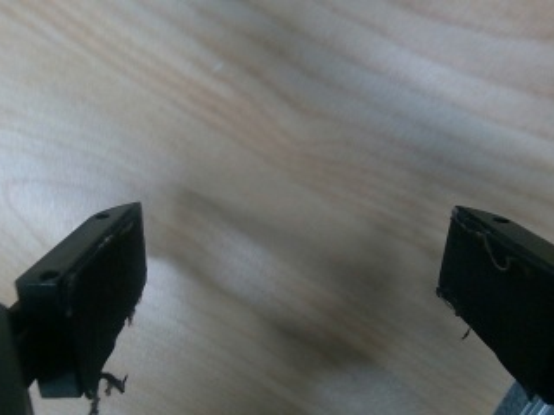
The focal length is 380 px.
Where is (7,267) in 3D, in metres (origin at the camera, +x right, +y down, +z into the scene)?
(-0.082, 0.018, 0.109)

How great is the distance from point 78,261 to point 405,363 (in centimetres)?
10.4

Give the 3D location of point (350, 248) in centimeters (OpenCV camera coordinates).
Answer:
(2.2, 1.3, 11.7)

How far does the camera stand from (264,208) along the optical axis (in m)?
0.11

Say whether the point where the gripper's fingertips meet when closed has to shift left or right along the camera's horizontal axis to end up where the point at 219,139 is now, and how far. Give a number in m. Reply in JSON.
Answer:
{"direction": "left", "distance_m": 0.020}

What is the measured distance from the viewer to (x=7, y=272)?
0.358 feet

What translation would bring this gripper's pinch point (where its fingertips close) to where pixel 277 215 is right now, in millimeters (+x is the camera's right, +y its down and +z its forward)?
(-2, -4, 2)

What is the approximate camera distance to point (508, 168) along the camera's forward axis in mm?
119

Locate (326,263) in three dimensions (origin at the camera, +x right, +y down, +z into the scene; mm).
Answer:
(15, 17, 117)

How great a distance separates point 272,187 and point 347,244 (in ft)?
0.10

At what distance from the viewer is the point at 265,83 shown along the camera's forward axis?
110 millimetres

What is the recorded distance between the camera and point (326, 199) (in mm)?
115

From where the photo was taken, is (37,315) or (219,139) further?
(219,139)

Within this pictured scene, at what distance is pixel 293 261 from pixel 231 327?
0.03 metres

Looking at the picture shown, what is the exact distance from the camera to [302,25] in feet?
0.36

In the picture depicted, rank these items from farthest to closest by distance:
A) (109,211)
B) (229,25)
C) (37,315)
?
(229,25) → (109,211) → (37,315)

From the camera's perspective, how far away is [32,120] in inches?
4.15

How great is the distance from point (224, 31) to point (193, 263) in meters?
0.07

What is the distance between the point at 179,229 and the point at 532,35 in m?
0.12

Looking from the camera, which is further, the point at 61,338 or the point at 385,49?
the point at 385,49

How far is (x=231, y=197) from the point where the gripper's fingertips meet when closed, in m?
0.02

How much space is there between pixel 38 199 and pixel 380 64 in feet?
0.36

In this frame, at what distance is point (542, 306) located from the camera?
0.07 m

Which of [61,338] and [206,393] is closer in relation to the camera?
[61,338]

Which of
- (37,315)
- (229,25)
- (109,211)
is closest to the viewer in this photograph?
(37,315)

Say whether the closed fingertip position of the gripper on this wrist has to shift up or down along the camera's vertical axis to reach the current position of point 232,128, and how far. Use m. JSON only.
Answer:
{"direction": "up", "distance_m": 0.030}

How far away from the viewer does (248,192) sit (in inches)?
4.45
